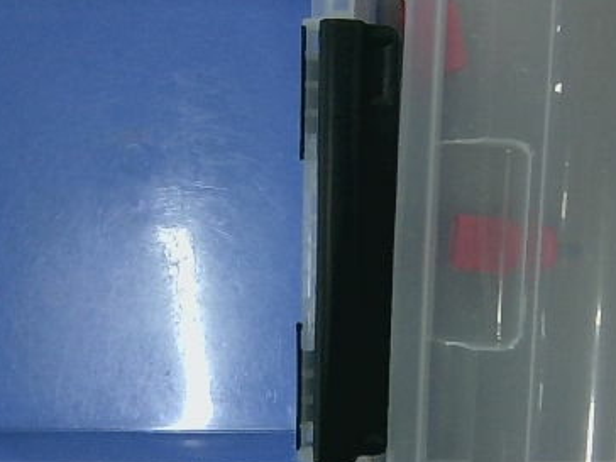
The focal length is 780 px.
- Camera-wise, the surface at [158, 315] or the surface at [354, 92], which is closer?
- the surface at [354, 92]
- Along the viewing direction, how far away is the surface at [280, 437] (cm)? A rough figure will do. Spell it out.
- fifty centimetres
- distance the surface at [158, 315] and the surface at [280, 437]
[cm] A rough figure will do. Spell it out.
- eleven centimetres
- Range to the surface at [246, 378] (cm)? A rough figure will do. Spell it out.
- fifty centimetres
- What depth does the camera see the surface at [286, 119] at (cm)? A rough figure will do. Spell it out.
- forty-eight centimetres
- The surface at [354, 92] is how far from the surface at [78, 310] (cm)? A rough figure will do. Spell it out.
- twenty-seven centimetres
